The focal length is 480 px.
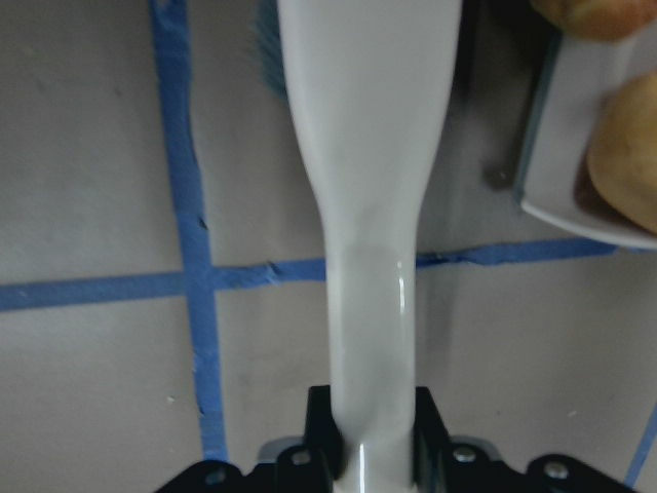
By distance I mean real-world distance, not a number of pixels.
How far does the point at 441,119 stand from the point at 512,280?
95 millimetres

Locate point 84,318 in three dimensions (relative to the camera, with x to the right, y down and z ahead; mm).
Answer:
(-86, 25, 166)

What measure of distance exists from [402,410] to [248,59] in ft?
0.369

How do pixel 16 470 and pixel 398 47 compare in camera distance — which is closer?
pixel 398 47

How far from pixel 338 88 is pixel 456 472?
3.73 inches

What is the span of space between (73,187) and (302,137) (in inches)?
2.94

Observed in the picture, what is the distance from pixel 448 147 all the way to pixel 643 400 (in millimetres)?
191

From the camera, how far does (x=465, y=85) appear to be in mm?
158

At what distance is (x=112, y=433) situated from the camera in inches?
7.46

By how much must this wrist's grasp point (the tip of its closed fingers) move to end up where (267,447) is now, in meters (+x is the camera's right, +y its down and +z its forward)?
(-0.040, 0.030, 0.048)

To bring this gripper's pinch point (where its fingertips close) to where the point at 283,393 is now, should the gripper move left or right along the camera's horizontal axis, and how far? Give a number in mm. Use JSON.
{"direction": "left", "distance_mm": 32}

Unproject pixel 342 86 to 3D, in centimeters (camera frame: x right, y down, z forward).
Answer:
(0.3, -4.0, 11.9)

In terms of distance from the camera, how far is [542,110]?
165 mm

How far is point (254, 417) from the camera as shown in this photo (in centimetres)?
20.1

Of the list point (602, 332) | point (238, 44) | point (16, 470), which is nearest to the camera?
point (238, 44)

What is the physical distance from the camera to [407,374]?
138 mm

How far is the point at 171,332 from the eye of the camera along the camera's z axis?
0.576 feet

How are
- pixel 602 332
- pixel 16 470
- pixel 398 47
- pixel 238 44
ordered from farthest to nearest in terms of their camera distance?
1. pixel 602 332
2. pixel 16 470
3. pixel 238 44
4. pixel 398 47

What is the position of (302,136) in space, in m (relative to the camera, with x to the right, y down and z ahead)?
(-0.008, -0.031, 0.130)

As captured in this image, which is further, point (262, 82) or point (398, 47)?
point (262, 82)

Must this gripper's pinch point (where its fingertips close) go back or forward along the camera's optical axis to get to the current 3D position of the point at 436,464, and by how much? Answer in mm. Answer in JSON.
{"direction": "back", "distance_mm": 44}

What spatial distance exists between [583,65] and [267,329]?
0.477 ft

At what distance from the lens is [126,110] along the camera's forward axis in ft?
0.464

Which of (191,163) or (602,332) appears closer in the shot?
(191,163)

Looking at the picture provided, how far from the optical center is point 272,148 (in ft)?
0.509

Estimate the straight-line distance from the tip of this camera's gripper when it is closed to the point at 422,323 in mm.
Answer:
53

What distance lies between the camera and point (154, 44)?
136mm
